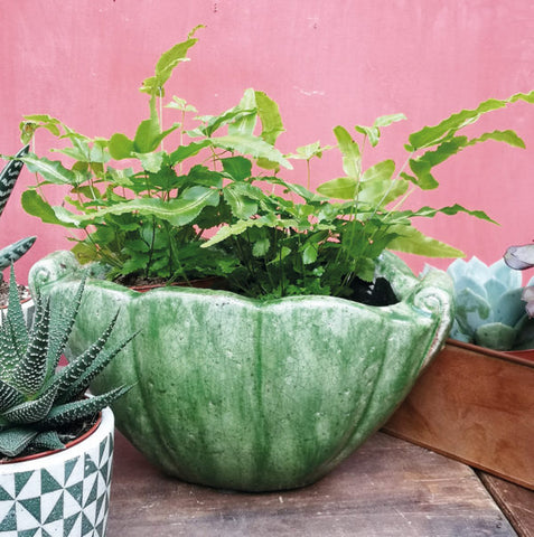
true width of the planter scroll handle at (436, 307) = 31mm
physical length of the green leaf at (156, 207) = 116mm
